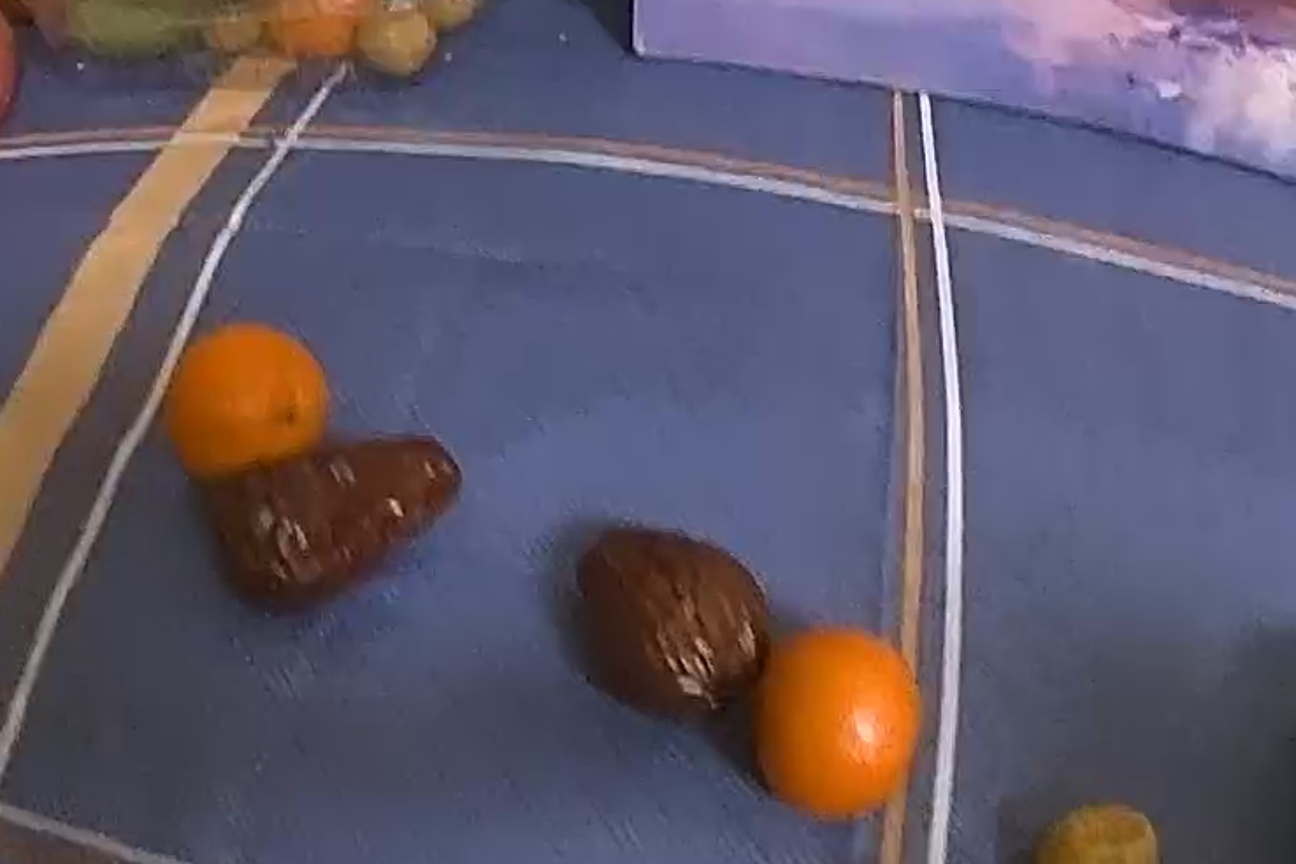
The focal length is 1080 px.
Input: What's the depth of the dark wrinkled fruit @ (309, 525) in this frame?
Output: 22.1 cm
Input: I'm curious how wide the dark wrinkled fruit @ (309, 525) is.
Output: 2.9 cm
